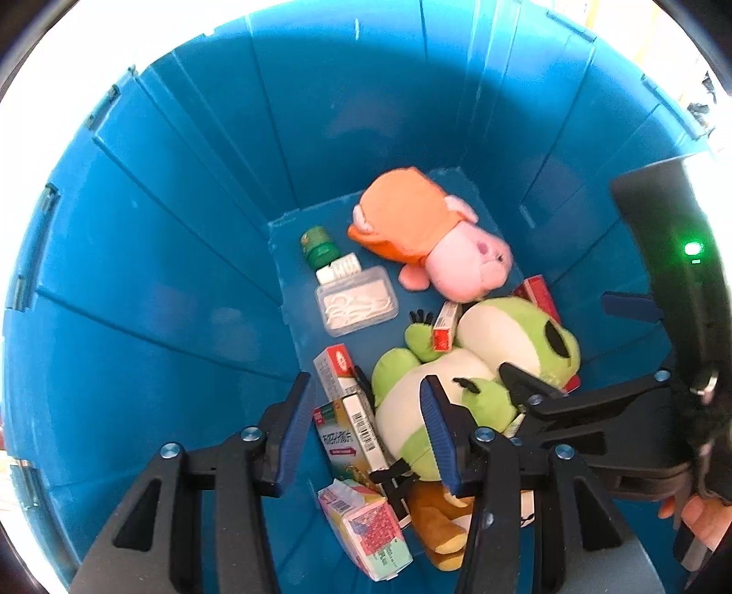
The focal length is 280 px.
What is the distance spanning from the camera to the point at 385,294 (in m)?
0.29

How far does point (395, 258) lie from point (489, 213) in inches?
6.88

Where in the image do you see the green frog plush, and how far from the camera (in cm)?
[481, 361], 22.2 cm

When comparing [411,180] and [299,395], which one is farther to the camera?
[411,180]

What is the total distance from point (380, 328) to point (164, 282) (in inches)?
8.54

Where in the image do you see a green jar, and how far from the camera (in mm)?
(318, 247), 303 mm

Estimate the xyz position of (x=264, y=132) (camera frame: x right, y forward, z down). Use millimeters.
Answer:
(-103, 234, -181)

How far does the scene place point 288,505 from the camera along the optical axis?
17.3cm

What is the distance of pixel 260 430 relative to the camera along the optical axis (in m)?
0.07

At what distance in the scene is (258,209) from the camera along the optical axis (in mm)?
331

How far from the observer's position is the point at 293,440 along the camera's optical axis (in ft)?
0.25

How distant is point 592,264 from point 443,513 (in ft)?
0.88

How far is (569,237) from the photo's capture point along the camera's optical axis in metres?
0.22

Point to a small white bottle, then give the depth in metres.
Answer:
(339, 271), 0.303 metres

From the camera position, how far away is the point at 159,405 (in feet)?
0.35

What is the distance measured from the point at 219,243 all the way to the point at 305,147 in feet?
0.48

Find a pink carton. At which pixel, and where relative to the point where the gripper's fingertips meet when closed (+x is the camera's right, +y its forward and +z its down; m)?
(366,530), offset (0.002, 0.046, 0.146)

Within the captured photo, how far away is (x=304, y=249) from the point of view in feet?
1.03

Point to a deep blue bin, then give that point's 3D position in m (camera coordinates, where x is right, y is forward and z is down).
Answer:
(160,256), at (-0.124, 0.137, -0.032)

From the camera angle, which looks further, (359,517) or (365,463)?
(365,463)

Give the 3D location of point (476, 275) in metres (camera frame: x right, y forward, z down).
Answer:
(0.100, 0.237, -0.030)

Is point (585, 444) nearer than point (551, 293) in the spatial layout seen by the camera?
Yes
